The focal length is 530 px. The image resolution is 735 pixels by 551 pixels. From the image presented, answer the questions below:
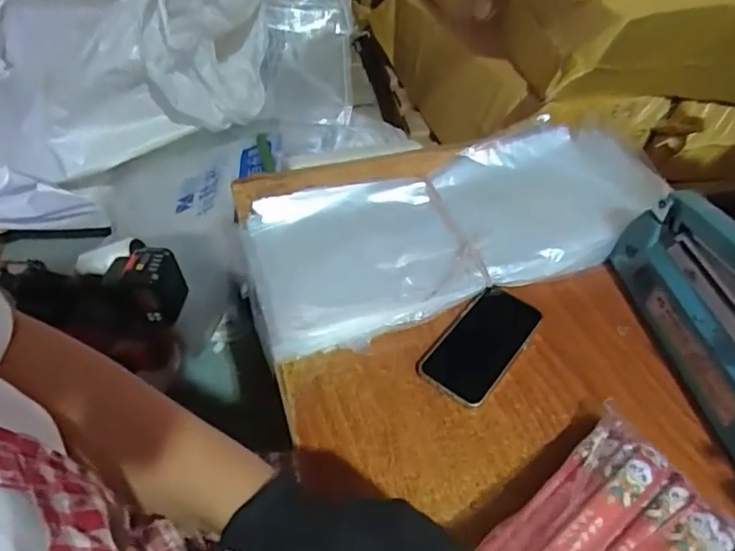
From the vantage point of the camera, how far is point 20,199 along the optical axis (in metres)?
1.106

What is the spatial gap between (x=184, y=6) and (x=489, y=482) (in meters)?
0.945

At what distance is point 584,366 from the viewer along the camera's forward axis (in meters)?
0.533

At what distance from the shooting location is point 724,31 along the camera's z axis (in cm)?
95.6

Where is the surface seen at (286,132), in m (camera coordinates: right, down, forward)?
(-0.159, -0.287, 1.073)

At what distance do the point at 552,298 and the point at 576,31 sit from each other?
25.10 inches

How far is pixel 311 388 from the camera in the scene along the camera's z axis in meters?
0.536

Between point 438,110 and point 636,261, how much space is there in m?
0.909

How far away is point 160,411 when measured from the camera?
1.132 ft

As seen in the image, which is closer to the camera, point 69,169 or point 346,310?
point 346,310

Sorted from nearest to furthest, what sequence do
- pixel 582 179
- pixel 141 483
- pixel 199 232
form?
pixel 141 483, pixel 582 179, pixel 199 232

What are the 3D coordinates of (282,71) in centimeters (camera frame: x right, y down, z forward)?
(-17.8, -43.4, 113.6)

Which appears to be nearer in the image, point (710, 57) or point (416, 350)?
point (416, 350)

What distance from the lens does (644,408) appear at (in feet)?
1.645

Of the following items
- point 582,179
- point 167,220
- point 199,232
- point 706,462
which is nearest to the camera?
point 706,462

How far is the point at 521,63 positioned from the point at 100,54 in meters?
0.852

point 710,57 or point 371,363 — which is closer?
point 371,363

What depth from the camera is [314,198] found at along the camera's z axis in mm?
668

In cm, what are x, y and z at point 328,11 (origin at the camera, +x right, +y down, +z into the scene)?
(-9.3, -64.3, 128.9)

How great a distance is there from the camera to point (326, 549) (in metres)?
0.286

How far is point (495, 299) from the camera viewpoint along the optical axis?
0.597m

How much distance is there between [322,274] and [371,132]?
1.931 ft

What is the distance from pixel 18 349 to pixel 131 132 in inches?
32.09
